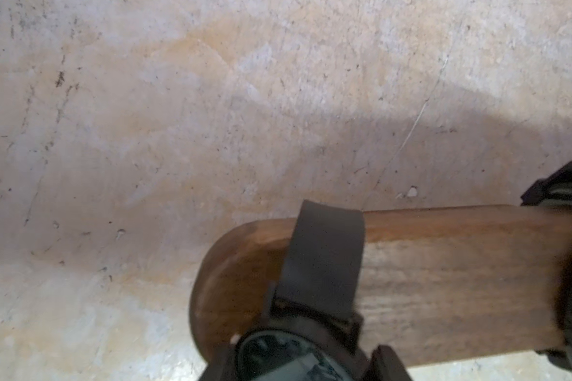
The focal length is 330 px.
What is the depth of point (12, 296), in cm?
16.2
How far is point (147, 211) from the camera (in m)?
0.176
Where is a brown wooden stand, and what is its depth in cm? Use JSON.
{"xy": [460, 278], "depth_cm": 11.0}
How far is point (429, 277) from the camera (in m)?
0.108
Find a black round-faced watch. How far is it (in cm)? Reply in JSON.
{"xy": [303, 362], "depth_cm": 8.1}
